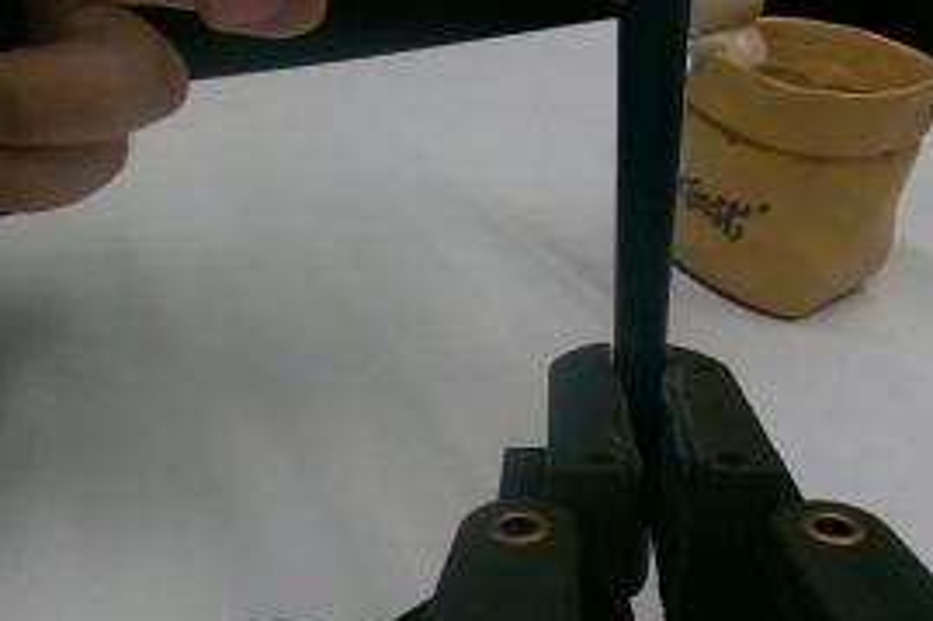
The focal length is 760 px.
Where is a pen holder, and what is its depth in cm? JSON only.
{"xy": [809, 123], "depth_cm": 21.5}
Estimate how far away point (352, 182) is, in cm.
32.5
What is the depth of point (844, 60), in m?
0.259
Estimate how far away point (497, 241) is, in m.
0.291
